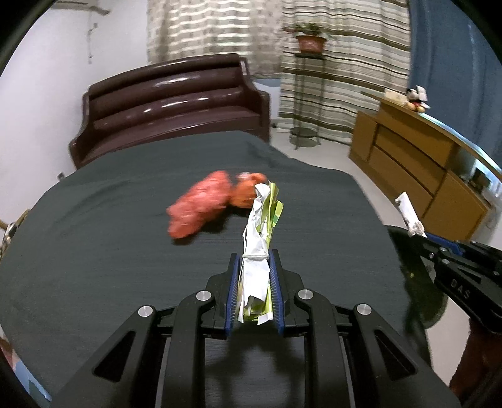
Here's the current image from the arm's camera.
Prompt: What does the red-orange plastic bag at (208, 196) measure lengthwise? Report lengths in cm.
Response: I make the red-orange plastic bag at (208, 196) about 7.9 centimetres.

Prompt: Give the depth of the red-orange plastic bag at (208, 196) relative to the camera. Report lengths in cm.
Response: Estimated at 18.9 centimetres.

